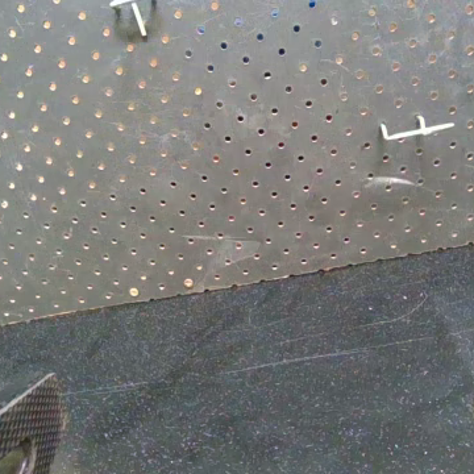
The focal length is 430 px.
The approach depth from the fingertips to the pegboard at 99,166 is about 10 inches.
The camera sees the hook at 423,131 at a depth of 13 inches.
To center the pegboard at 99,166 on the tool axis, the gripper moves 6 inches to the left and 1 inch down.
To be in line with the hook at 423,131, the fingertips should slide 4 inches to the right.
